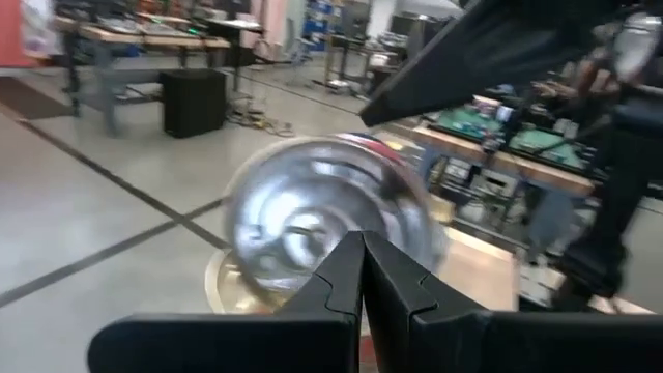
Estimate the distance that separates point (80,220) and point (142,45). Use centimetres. Around 164.6 centimetres, point to point.
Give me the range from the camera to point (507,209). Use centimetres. 247.7 centimetres.
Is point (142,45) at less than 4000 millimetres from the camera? Yes
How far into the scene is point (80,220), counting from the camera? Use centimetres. It's about 182.7 centimetres away.
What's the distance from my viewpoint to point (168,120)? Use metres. The camera is 2.987 metres from point (168,120).
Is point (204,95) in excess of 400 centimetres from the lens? No
